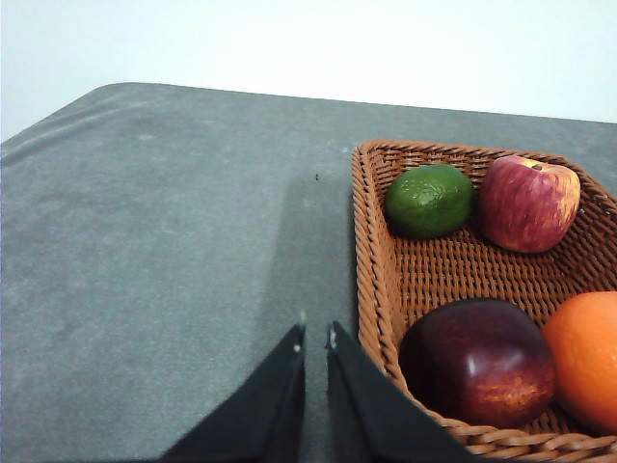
What's the spatial distance between the spot at pixel (148, 252) and the basket near (371, 261), in cm? Round it. Tell me briefly.
I'd say 19 centimetres.
Figure out whether the spot at pixel (120, 212) or the basket near (371, 261) is nearer the camera. Tell me briefly.
Looks like the basket near (371, 261).
For my depth test, please say which of the spot at pixel (532, 165) and the spot at pixel (401, 39) is the farther object. Tell me briefly.
It would be the spot at pixel (401, 39).
Looking from the camera, how much further away is the spot at pixel (148, 252) than the spot at pixel (524, 370), in cm? Round it. Tell me briefly.
By about 15 centimetres.
Give the depth of the spot at pixel (53, 277) relative to the camera. Give it in cm. Round it. Tell me briefly.
Looks like 31 centimetres.
Find out if the spot at pixel (415, 63) is farther than 40 centimetres from the camera
Write 1 for yes and 0 for no.
1
